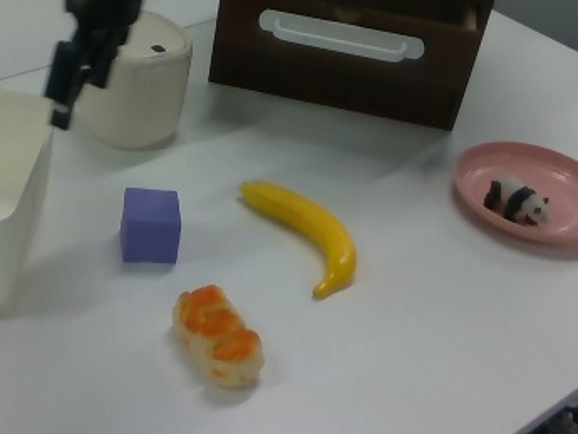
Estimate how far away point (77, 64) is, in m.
0.93
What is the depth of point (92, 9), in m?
0.93
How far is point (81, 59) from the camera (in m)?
0.93
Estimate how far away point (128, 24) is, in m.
0.95
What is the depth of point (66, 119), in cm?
99.0
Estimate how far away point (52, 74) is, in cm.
94.3
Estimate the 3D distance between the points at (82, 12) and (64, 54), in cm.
4.3
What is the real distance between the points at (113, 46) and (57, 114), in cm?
9.5
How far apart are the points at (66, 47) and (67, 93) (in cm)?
4.4
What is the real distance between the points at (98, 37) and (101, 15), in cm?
3.2
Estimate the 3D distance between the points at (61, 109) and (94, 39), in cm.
7.8
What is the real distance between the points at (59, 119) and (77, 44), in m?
0.09
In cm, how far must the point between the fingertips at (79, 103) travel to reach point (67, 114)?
5.4
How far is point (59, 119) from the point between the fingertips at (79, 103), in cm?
5.5
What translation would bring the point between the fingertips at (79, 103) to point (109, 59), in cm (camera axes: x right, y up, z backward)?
3.0, 4.5, -1.3
